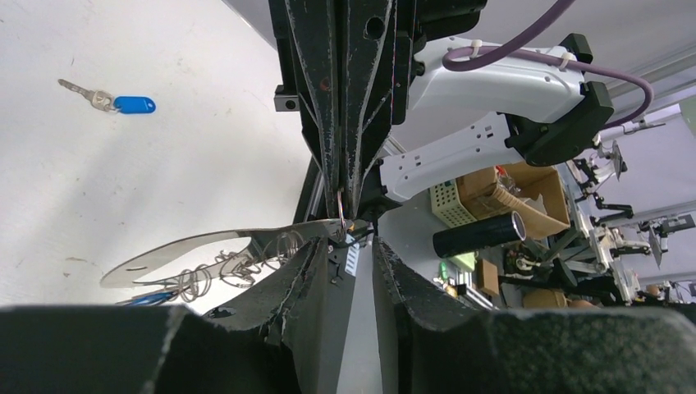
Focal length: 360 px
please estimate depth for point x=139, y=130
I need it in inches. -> 17.3 in
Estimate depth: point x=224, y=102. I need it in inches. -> 21.8 in
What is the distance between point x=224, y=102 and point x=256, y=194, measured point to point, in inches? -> 6.0 in
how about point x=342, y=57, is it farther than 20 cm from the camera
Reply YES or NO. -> NO
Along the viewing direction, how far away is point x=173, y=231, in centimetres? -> 43.5 cm
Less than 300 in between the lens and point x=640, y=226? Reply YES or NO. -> YES
